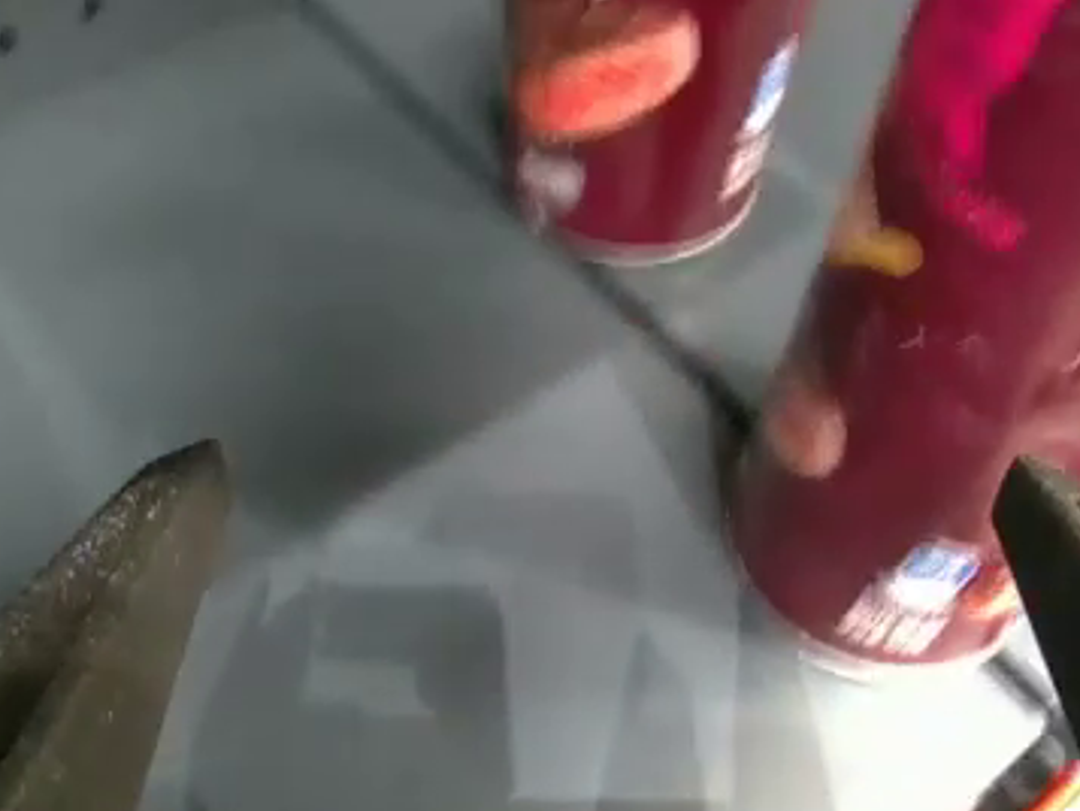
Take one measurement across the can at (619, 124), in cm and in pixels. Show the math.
True size ≈ 6.0 cm
Edge pixels: (512, 124), (772, 124)
Apparent size = 772 - 512 = 260 px
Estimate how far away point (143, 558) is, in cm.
10.0
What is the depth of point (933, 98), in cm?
10.7
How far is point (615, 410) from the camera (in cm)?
22.9
